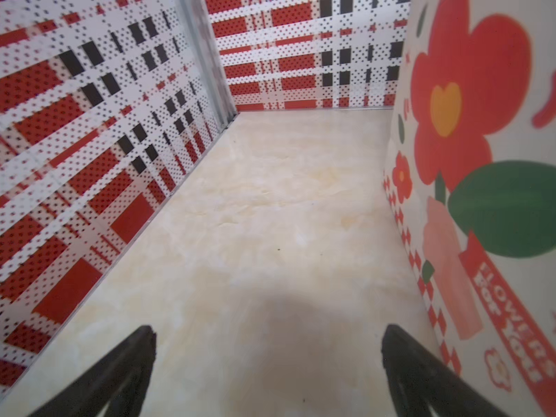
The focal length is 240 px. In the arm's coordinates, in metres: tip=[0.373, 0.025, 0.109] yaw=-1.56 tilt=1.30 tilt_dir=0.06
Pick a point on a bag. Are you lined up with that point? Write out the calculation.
Bag: at (521, 108)
Where the gripper would land if lowered straight down: (295, 398)
Gap right in the image ≈ 0.105 m
Gap up in the image ≈ 0.048 m
Image right, in the arm's axes = (cos(yaw), sin(yaw)) = (cos(-1.56), sin(-1.56)) = (0.011, -1.000)
Image up, in the arm's axes = (-sin(yaw), cos(yaw)) = (1.000, 0.011)
Move = gap right × image right + gap up × image up = 0.105 × (0.011, -1.000) + 0.048 × (1.000, 0.011) = (0.049, -0.104) m
Target = tip + move = (0.373, 0.025) + (0.049, -0.104) = (0.422, -0.079) m
Length of the move = √(0.049² + (-0.104)²) = 0.115 m
Lined up (within 0.02 m)? 0.115 ≥ 0.02, so no
